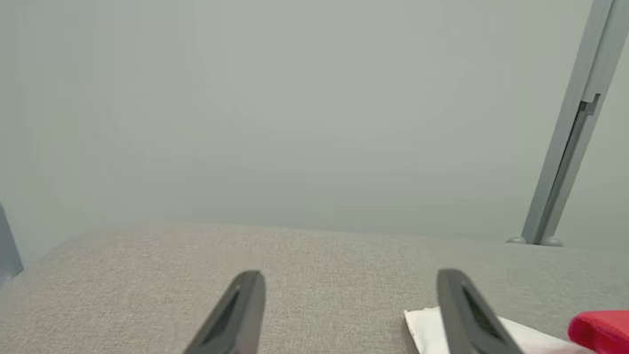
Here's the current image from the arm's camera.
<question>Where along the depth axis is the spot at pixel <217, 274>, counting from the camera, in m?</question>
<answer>about 0.383 meters</answer>
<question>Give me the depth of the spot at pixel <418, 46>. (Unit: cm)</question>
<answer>about 68.1 centimeters</answer>
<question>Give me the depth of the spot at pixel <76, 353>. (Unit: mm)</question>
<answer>about 291 millimeters</answer>
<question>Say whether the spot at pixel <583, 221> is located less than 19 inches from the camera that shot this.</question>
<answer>no</answer>
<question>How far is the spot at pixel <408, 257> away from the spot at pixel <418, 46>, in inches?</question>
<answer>about 15.0 inches</answer>
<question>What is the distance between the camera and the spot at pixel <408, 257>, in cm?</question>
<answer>about 42.6 centimeters</answer>
